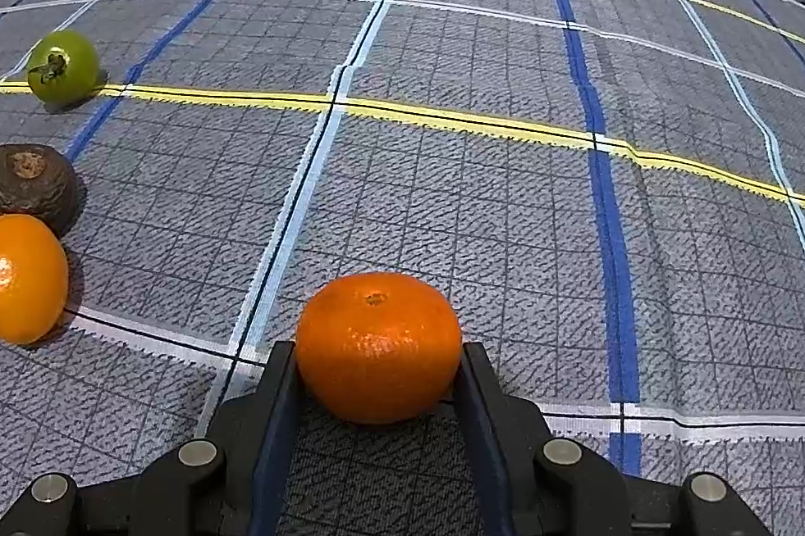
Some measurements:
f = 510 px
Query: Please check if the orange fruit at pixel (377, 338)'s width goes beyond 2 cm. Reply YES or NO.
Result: YES
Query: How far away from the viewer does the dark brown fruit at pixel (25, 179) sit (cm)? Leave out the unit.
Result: 14.2
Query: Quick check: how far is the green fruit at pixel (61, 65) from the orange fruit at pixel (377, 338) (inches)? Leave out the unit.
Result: 7.5
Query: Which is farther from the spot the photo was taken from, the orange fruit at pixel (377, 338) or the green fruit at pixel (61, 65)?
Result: green fruit
